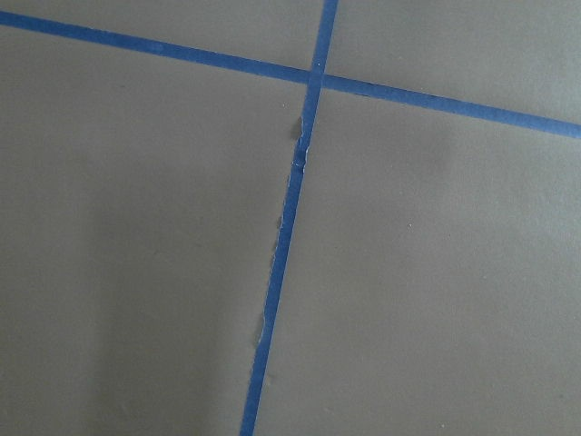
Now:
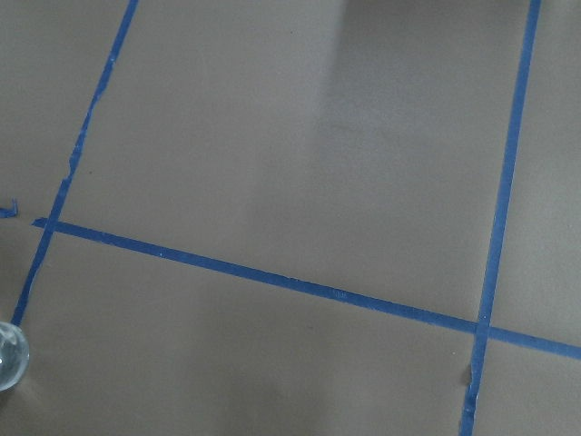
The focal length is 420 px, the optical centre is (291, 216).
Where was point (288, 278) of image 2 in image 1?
[92, 30]
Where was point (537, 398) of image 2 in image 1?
[371, 148]
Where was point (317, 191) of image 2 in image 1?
out of view
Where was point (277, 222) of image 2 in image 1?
out of view
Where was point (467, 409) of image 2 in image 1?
[296, 163]
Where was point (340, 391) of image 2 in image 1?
[160, 153]
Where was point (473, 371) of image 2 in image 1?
[304, 124]
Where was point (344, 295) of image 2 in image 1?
[160, 47]
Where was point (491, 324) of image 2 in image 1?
[325, 72]
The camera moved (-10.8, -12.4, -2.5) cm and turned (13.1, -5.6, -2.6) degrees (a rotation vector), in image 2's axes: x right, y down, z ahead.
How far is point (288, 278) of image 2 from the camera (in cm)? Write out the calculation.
Match in image 1: (92, 30)
Lens distortion: small
With the camera's turn undone = (92, 30) rotated by (-13.1, 5.6, 2.6) degrees = (158, 134)
Shift in y = 134 - 278 = -144 px
Pixels from centre = 134 - 216 = -82 px
Depth = (focal length * move down - pixels from centre * move ahead) / shift = (420 * (-12.4) - (-82) * (-2.5)) / (-144) = (-5208 - 205) / (-144) = -5413 / (-144) = 37.6 cm
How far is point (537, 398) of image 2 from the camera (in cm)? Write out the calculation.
Match in image 1: (371, 148)
Lens distortion: small
With the camera's turn undone = (371, 148) rotated by (-13.1, 5.6, 2.6) degrees = (415, 249)
Shift in y = 249 - 398 = -149 px
Pixels from centre = 249 - 216 = 33 px
Depth = (focal length * move down - pixels from centre * move ahead) / shift = (420 * (-12.4) - 33 * (-2.5)) / (-149) = (-5208 - (-82.5)) / (-149) = -5125.5 / (-149) = 34.4 cm
